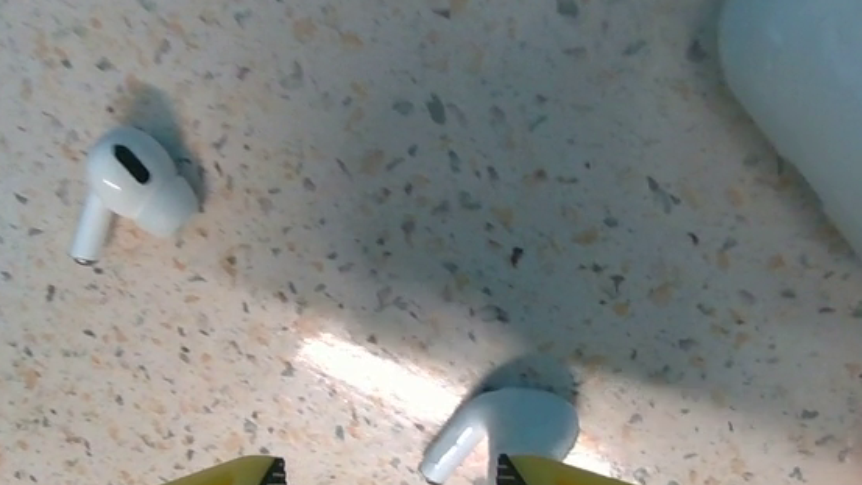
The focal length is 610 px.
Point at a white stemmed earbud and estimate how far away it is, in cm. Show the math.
Position in the image: (522, 420)
Opposite edges: (424, 455), (574, 409)
Size in the image = sqrt((574 - 424)**2 + (455 - 409)**2) = 157 px
Real size ~ 3.2 cm
Distance = focal length * real size / size in the image = 610 * 3.2 / 157 = 12.4 cm
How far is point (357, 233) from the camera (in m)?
0.12
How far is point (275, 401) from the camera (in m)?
0.13
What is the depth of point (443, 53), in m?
0.10
